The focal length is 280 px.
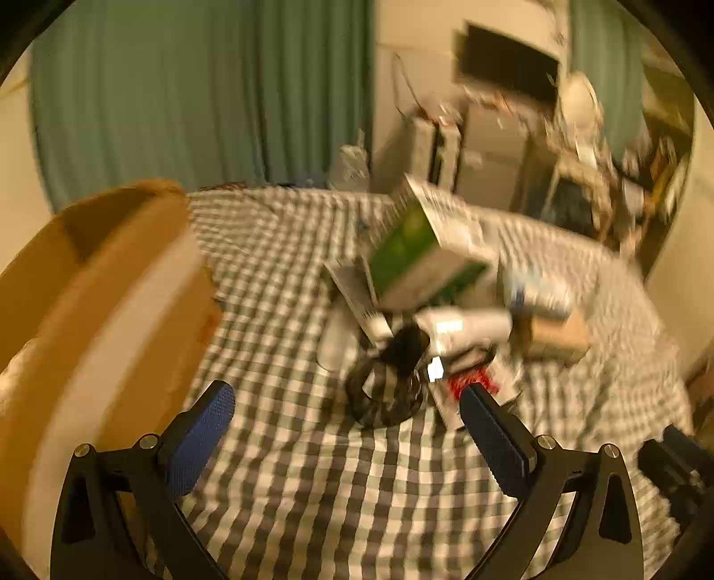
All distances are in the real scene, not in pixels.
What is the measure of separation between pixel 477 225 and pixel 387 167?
1.786 metres

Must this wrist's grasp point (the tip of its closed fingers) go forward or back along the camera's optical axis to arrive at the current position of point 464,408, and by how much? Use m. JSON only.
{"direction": "back", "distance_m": 0.034}

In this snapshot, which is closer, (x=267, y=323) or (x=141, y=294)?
(x=141, y=294)

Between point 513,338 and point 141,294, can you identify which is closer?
point 141,294

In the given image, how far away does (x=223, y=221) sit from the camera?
38.4cm

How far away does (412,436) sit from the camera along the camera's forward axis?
189 millimetres

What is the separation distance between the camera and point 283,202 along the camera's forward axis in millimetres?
392

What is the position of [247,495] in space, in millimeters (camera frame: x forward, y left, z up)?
(154, 71, -136)

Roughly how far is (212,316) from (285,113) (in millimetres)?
1983

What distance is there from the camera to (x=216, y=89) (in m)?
1.164

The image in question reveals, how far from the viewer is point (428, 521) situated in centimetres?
14.1

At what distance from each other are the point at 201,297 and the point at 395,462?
201 mm

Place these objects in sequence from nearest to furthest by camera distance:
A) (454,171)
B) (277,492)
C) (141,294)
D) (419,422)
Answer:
(141,294) < (277,492) < (419,422) < (454,171)

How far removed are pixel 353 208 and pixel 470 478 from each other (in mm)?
366

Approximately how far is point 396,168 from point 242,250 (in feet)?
5.761

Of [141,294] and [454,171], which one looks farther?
[454,171]

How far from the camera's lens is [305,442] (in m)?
0.185

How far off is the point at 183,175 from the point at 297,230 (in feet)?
3.863

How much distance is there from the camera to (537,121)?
48.81 inches

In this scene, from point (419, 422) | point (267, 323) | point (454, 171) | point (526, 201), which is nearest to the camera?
point (419, 422)

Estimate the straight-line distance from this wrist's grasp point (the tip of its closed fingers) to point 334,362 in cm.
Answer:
10.3

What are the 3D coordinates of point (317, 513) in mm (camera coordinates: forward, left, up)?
(147, 20, -142)

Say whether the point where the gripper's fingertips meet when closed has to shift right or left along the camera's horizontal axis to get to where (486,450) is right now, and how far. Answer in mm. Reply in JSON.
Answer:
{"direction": "right", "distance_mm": 49}

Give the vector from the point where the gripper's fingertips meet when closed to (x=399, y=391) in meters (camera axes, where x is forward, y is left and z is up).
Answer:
(0.064, -0.039, -0.029)

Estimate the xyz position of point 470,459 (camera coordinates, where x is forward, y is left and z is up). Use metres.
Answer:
(0.171, -0.094, -0.118)

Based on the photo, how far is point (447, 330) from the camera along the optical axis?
0.731 ft

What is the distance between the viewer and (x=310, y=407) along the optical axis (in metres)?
0.204
